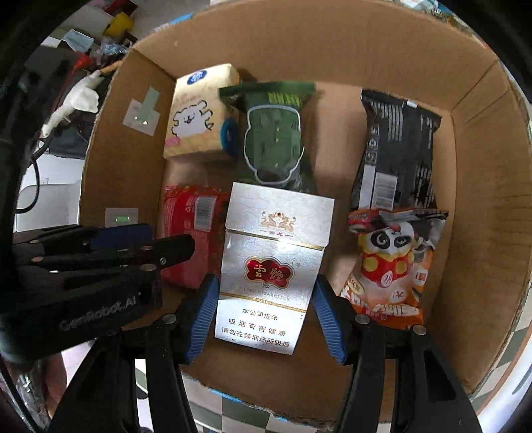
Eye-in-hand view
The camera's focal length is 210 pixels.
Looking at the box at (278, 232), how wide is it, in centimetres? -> 5.5
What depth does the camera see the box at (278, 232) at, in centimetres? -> 11.1
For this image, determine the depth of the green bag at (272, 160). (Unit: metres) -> 0.148
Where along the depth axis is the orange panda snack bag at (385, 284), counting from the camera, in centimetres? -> 12.4
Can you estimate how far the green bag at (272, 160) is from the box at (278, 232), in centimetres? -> 6.4
